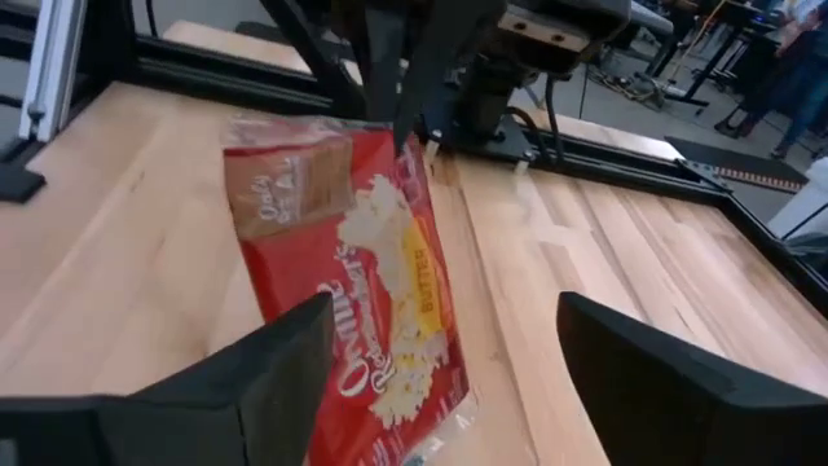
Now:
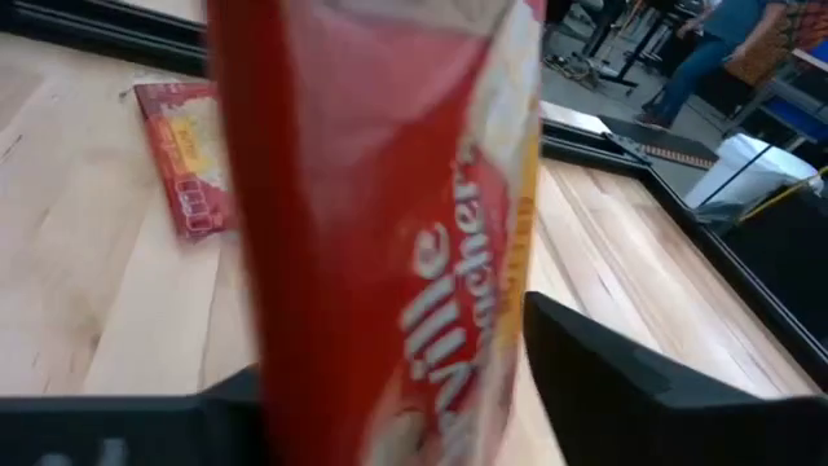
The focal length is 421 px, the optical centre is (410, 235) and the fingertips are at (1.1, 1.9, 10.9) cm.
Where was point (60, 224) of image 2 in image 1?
[174, 254]
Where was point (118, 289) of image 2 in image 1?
[220, 312]
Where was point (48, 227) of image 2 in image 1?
[165, 256]
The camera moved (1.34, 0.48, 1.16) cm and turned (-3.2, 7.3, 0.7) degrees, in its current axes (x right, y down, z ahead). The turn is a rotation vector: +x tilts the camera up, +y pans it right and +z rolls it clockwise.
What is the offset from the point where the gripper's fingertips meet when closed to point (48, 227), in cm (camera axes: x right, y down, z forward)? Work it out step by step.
Match in image 1: (165, 256)
Lens distortion: small
With the camera's turn undone = (165, 256) rotated by (3.2, -7.3, -0.7) degrees = (88, 237)
Disparity in x = 88 - 48 = 40 px
Pixels from centre = 88 - 410 = -322 px
Depth = (focal length · move right - pixels from centre · move ahead) / disparity = (421 · 1.34 - (-322) · 1.16) / 40 = (564.14 - (-373.52)) / 40 = 937.66 / 40 = 23.4 cm
Right of the camera ≈ -20.4 cm
Down from the camera ≈ -0.5 cm
Offset = (right, down, depth) - fingertips = (-20.4, -0.5, 23.4) - (1.1, 1.9, 10.9) = (-21.5, -2.4, 12.5) cm
Between the fingers? no
